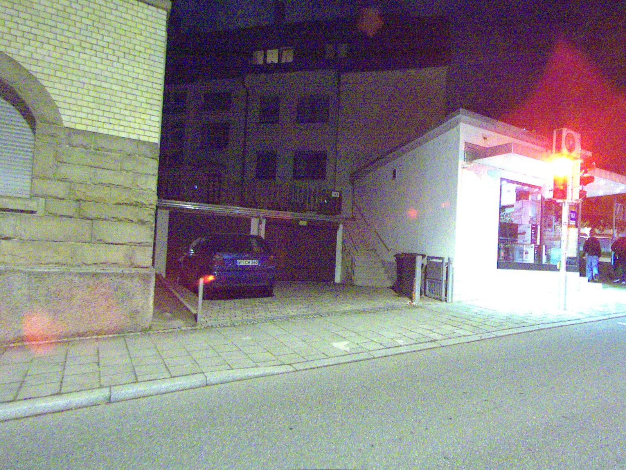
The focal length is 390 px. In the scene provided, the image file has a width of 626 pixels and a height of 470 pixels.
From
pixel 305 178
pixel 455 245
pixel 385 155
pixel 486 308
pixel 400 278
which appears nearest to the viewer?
pixel 486 308

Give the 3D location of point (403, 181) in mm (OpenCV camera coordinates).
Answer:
(2758, -1553, 11560)

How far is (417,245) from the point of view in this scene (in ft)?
34.3

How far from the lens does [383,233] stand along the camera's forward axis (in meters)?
12.9

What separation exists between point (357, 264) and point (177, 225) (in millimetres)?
5824

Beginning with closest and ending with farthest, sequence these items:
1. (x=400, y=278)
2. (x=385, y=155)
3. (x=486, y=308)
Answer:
(x=486, y=308), (x=400, y=278), (x=385, y=155)

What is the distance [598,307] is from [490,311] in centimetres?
294

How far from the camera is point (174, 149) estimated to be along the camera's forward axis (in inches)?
880

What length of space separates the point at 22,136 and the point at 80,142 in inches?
26.6

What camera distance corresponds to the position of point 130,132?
560 centimetres

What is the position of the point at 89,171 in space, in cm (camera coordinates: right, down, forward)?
(-304, -83, 539)

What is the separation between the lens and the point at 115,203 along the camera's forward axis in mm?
5486

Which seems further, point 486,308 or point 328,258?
point 328,258

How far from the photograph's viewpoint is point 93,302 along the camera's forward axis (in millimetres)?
5313

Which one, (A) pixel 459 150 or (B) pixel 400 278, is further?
(B) pixel 400 278

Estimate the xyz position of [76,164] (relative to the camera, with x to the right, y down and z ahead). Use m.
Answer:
(-3.15, -0.91, 5.28)

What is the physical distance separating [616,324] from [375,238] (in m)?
7.64

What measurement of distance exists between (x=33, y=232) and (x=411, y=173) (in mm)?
8926

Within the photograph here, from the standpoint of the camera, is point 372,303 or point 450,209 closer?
point 372,303

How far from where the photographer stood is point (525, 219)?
10.7m

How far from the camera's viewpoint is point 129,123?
563 cm

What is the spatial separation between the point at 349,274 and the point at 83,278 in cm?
829

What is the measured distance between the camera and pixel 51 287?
5127 mm
